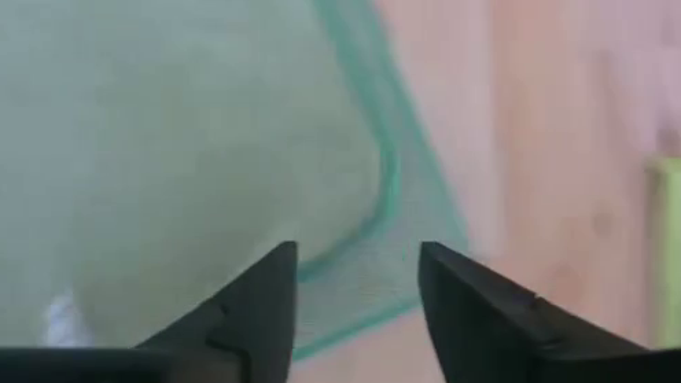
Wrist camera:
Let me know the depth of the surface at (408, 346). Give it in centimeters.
18.2 centimeters
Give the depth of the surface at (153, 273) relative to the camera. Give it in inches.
6.6 inches
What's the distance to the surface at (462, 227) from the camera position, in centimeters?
18.7 centimeters
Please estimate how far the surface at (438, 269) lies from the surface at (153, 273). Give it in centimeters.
11.9 centimeters
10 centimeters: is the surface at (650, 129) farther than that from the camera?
yes
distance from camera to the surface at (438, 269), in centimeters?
9.2 centimeters
